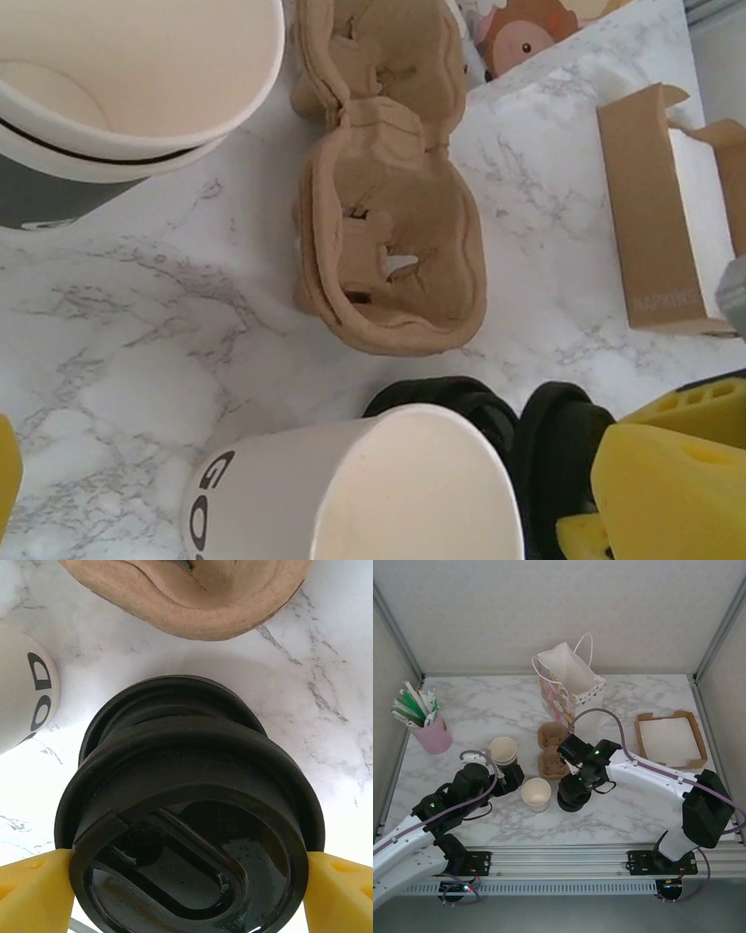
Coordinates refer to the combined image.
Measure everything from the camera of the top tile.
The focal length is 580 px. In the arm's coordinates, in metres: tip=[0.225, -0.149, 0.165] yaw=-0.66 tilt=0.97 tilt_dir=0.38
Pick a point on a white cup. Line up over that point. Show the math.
White cup: pixel (354, 522)
Where the gripper would land: (64, 436)
Offset right in the image: about 0.116 m
Offset up in the image: about -0.034 m
Image right, in the arm's axes = (cos(yaw), sin(yaw)) = (cos(-0.66), sin(-0.66)) = (0.790, -0.613)
Image up, in the arm's axes = (-sin(yaw), cos(yaw)) = (0.613, 0.790)
Move = offset right * image right + offset up * image up = 0.116 * (0.790, -0.613) + (-0.034) * (0.613, 0.790) = (0.071, -0.098) m
Target = tip + move = (0.225, -0.149) + (0.071, -0.098) = (0.296, -0.247) m
Distance to move = sqrt(0.071^2 + (-0.098)^2) = 0.121 m
Lined up to begin with (within 0.02 m)? 0.121 >= 0.02, so no
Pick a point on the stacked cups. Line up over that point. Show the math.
Stacked cups: pixel (55, 64)
Where the gripper would land: (64, 436)
Offset right in the image: about -0.027 m
Offset up in the image: about 0.137 m
Image right, in the arm's axes = (cos(yaw), sin(yaw)) = (cos(-0.66), sin(-0.66)) = (0.790, -0.613)
Image up, in the arm's axes = (-sin(yaw), cos(yaw)) = (0.613, 0.790)
Move = offset right * image right + offset up * image up = -0.027 * (0.790, -0.613) + 0.137 * (0.613, 0.790) = (0.063, 0.125) m
Target = tip + move = (0.225, -0.149) + (0.063, 0.125) = (0.288, -0.024) m
Distance to move = sqrt(0.063^2 + 0.125^2) = 0.140 m
Lined up to begin with (within 0.02 m)? 0.140 >= 0.02, so no
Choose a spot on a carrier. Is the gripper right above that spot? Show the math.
Carrier: pixel (385, 201)
Where the gripper would land: (64, 436)
Offset right in the image: about 0.141 m
Offset up in the image: about 0.122 m
Image right, in the arm's axes = (cos(yaw), sin(yaw)) = (cos(-0.66), sin(-0.66)) = (0.790, -0.613)
Image up, in the arm's axes = (-sin(yaw), cos(yaw)) = (0.613, 0.790)
Move = offset right * image right + offset up * image up = 0.141 * (0.790, -0.613) + 0.122 * (0.613, 0.790) = (0.186, 0.010) m
Target = tip + move = (0.225, -0.149) + (0.186, 0.010) = (0.411, -0.139) m
Distance to move = sqrt(0.186^2 + 0.010^2) = 0.186 m
Lined up (within 0.02 m)? 0.186 >= 0.02, so no
